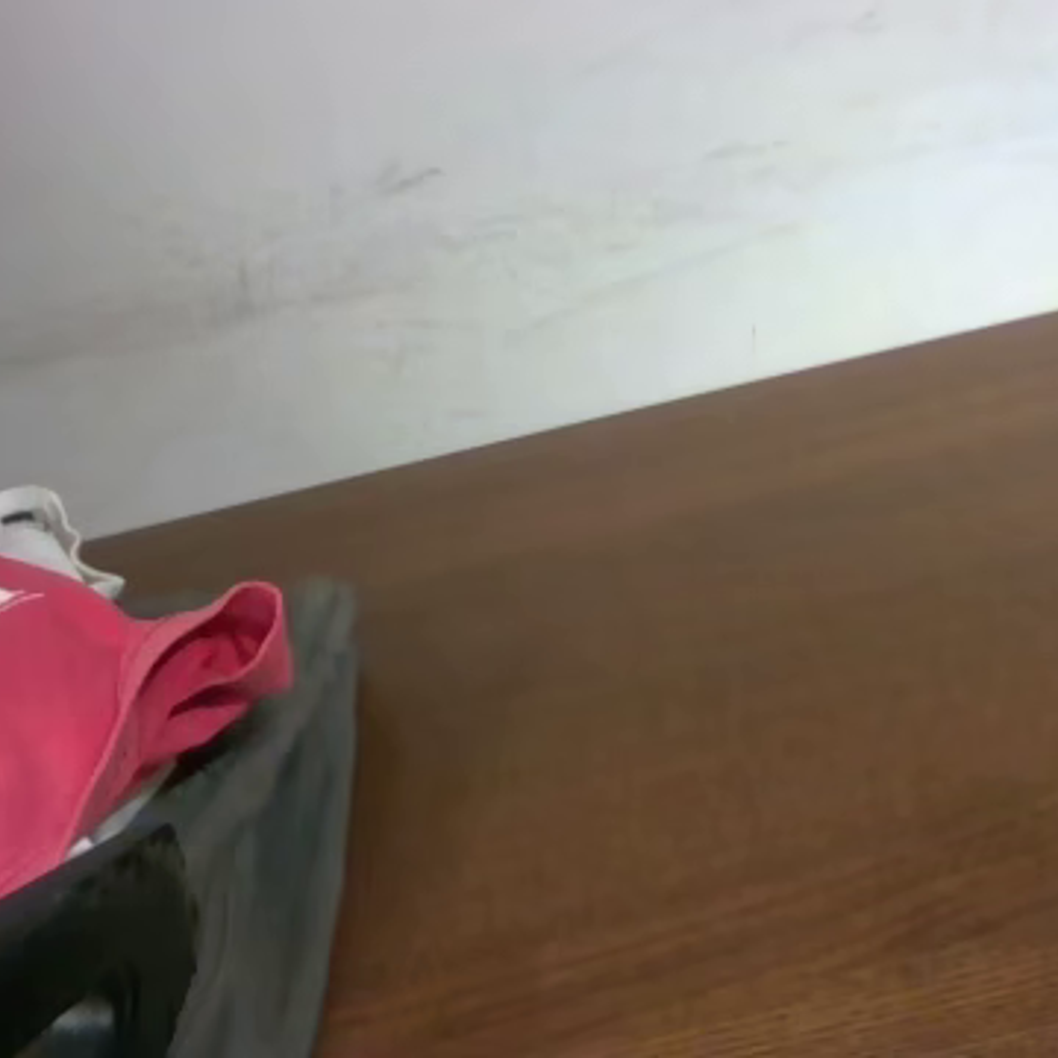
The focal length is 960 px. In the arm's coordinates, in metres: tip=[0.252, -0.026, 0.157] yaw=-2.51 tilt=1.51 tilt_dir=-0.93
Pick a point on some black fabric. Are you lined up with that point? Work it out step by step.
Black fabric: at (251, 803)
Spot straight below the gripper: below the image
Error right in the image ≈ -0.162 m
Error up in the image ≈ 0.161 m
Image right, in the arm's axes = (cos(yaw), sin(yaw)) = (cos(-2.51), sin(-2.51)) = (-0.807, -0.590)
Image up, in the arm's axes = (-sin(yaw), cos(yaw)) = (0.590, -0.807)
Move = error right · image right + error up · image up = -0.162 · (-0.807, -0.590) + 0.161 · (0.590, -0.807) = (0.226, -0.034) m
Goal = tip + move = (0.252, -0.026) + (0.226, -0.034) = (0.478, -0.060) m
Length of the move = √(0.226² + (-0.034)²) = 0.229 m
Lined up (within 0.02 m)? 0.229 ≥ 0.02, so no
